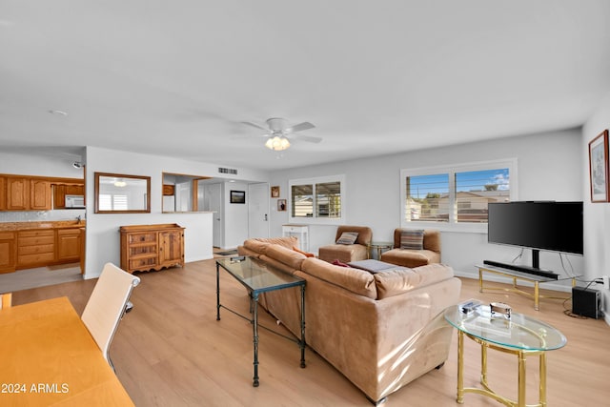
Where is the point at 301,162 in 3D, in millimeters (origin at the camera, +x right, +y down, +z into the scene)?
(-81, -994, 6480)

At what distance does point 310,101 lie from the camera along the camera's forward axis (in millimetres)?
2725

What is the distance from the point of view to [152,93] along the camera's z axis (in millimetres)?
2508

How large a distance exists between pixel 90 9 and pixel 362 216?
5.38 metres

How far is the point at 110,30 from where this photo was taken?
162 cm

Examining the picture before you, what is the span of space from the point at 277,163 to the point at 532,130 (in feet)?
15.7

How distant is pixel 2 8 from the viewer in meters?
1.44

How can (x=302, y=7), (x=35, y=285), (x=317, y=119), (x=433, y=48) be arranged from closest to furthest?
(x=302, y=7), (x=433, y=48), (x=317, y=119), (x=35, y=285)

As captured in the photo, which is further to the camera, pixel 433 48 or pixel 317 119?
pixel 317 119

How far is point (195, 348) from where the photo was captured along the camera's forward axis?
240cm

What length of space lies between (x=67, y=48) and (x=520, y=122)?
4.72m

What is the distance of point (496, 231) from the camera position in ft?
13.1

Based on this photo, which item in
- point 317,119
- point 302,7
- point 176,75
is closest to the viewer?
point 302,7

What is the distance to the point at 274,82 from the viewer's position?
2.31 meters

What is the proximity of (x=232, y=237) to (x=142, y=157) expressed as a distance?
11.3 feet

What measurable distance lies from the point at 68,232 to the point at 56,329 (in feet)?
20.4

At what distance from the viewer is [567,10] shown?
4.90 ft

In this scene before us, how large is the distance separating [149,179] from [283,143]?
3.60 m

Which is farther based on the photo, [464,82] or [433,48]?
[464,82]

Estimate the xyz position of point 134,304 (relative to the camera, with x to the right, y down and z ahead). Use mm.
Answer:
(-2204, 1309, 3463)

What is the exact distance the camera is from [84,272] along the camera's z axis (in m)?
4.67

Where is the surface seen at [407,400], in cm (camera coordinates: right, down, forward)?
(67, 129, 174)

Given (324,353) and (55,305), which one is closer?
(55,305)
